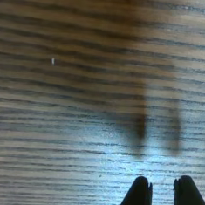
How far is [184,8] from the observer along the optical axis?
0.245ft

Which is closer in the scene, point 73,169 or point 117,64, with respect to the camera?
point 117,64

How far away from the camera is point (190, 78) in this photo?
0.086 meters

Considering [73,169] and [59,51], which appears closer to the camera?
[59,51]

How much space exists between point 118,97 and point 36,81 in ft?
0.082

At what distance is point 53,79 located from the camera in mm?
91

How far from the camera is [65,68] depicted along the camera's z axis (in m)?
0.088

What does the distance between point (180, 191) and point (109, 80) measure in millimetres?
39

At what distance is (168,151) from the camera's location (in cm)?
10.2

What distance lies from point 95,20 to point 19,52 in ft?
0.080

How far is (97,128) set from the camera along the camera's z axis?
9.9 centimetres

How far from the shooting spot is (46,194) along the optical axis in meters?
0.119

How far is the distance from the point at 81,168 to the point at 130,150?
20mm

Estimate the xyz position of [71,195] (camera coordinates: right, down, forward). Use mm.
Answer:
(-12, 37, 118)

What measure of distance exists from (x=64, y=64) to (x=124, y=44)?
0.061ft

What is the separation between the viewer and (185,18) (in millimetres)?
76

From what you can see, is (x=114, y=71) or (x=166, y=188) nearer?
(x=114, y=71)

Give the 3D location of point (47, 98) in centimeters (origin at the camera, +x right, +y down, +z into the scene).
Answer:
(-1.7, -0.1, 9.4)

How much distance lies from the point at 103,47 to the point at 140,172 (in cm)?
5.2

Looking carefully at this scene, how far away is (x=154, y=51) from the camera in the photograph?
82 mm

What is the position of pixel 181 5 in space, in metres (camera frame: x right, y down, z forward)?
(0.022, -0.027, 0.074)
